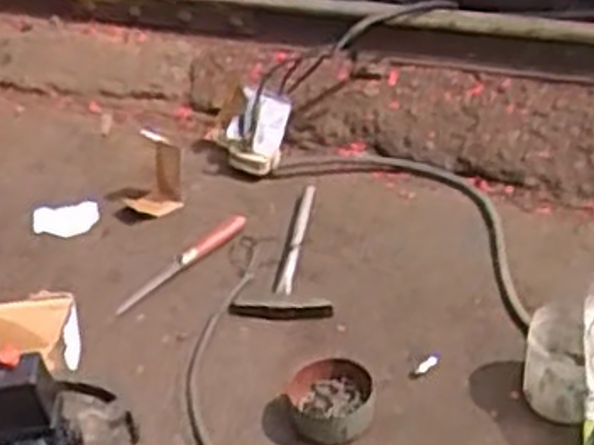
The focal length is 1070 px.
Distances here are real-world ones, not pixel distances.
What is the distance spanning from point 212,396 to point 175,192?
15.66 inches

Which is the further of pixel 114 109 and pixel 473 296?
pixel 114 109

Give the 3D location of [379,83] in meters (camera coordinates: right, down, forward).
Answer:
(0.139, -0.233, 1.785)

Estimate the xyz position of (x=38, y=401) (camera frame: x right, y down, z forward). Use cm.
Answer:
(-28.5, 19.7, 120.8)

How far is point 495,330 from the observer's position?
1.421m

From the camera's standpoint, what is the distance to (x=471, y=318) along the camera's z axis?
1.462 metres

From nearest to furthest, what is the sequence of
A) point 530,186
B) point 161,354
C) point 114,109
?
1. point 161,354
2. point 530,186
3. point 114,109

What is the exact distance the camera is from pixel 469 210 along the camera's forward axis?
65.99 inches

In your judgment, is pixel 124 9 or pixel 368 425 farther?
pixel 124 9

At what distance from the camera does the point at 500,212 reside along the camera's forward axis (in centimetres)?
165.3

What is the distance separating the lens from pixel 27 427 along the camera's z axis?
122.4 cm

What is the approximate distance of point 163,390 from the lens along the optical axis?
1421 millimetres

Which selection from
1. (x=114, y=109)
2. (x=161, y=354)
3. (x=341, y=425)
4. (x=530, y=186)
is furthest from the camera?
(x=114, y=109)

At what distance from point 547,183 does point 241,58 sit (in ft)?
1.820

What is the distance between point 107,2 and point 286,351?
83.1cm

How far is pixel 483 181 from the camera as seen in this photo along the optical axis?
1696 mm

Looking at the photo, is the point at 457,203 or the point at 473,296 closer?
the point at 473,296

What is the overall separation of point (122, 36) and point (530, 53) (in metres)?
0.738

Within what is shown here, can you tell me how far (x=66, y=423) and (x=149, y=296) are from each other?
0.962 feet

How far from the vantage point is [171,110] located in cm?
185.3

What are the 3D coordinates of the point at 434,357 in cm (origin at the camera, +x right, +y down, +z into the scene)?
(17.8, 17.6, 139.2)

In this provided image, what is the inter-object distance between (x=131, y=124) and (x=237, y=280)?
1.542ft

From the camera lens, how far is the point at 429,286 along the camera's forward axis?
1571mm
